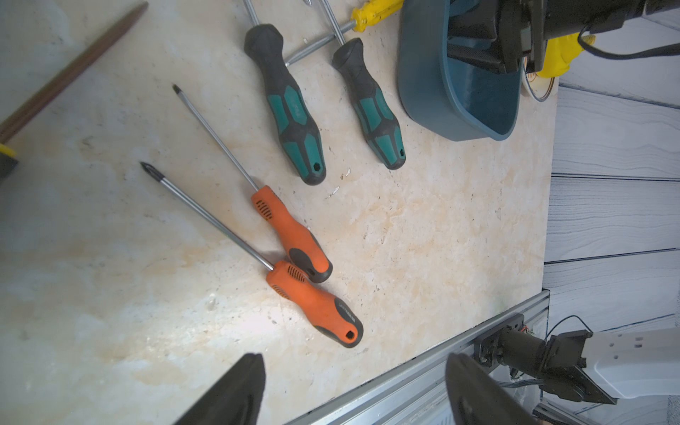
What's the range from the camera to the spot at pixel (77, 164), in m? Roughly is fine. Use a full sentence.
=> Measured from the camera, the spot at pixel (77, 164) is 0.12 m away.
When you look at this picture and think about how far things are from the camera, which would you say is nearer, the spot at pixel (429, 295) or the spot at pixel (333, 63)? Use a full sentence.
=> Between the spot at pixel (429, 295) and the spot at pixel (333, 63), the one that comes first in depth is the spot at pixel (333, 63).
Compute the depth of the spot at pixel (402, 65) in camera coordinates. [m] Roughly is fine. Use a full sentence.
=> The camera is separated from the spot at pixel (402, 65) by 0.25 m.
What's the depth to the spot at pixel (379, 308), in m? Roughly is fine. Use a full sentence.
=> In camera coordinates, the spot at pixel (379, 308) has a depth of 0.26 m.
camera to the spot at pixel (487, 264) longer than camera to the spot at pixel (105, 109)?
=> Yes
